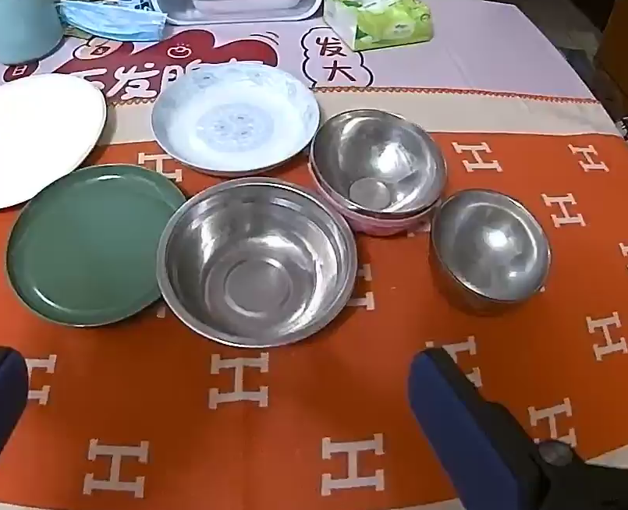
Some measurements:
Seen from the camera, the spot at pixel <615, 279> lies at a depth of 437mm.
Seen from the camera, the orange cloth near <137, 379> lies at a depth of 344mm.
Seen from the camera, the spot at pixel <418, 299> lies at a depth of 408mm.
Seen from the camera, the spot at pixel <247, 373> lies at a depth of 358mm.
